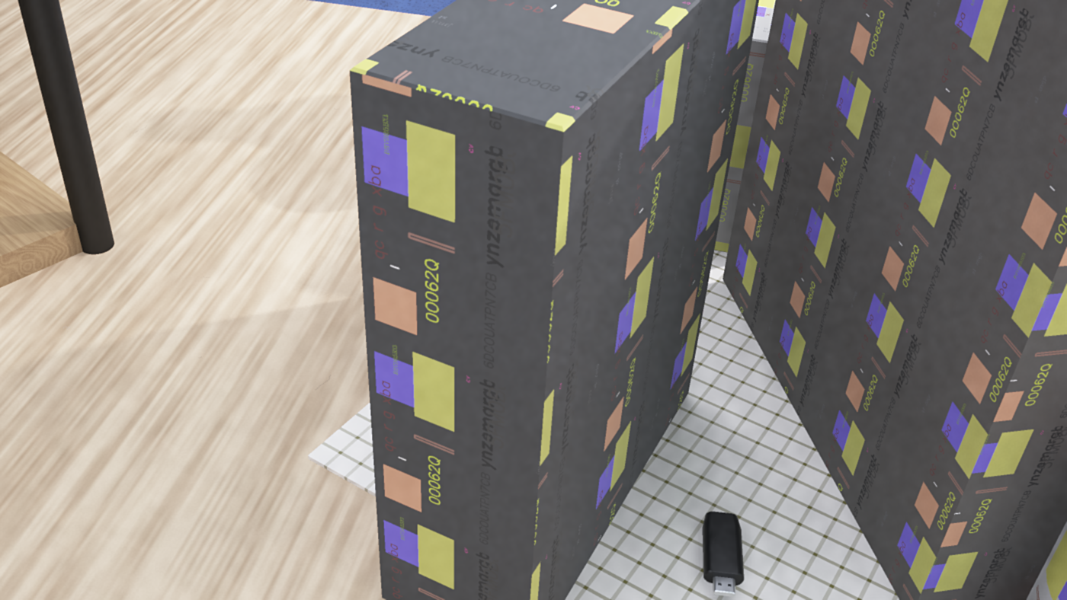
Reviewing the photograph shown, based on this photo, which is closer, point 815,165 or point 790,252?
point 815,165

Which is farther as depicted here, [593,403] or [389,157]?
[593,403]

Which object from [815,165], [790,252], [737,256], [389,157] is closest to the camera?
[389,157]

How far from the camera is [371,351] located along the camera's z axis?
325 millimetres

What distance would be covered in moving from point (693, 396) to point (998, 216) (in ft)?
0.630

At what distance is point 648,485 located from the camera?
450mm

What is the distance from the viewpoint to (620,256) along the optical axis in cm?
32.6

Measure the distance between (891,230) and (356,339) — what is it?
252mm

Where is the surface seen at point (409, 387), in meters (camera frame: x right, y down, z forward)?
(-0.037, 0.026, 0.326)

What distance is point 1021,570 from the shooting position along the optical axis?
15.60 inches

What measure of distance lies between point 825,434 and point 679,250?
0.407ft

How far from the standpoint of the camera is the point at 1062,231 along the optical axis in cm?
30.1

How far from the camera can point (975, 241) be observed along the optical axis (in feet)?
1.122

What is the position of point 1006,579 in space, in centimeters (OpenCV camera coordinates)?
(17.3, 10.3, 39.8)

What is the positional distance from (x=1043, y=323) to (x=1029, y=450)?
0.186 feet

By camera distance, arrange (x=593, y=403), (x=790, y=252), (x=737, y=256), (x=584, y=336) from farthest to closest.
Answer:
(x=737, y=256)
(x=790, y=252)
(x=593, y=403)
(x=584, y=336)

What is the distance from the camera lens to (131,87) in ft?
2.329

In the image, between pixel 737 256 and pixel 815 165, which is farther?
pixel 737 256

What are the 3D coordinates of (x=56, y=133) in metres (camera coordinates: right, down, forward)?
(-0.229, -0.080, 0.521)

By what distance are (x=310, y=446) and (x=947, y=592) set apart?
0.847ft

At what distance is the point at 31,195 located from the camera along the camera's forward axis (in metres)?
0.573

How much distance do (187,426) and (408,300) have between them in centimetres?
20.5

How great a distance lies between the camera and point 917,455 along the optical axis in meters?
0.387
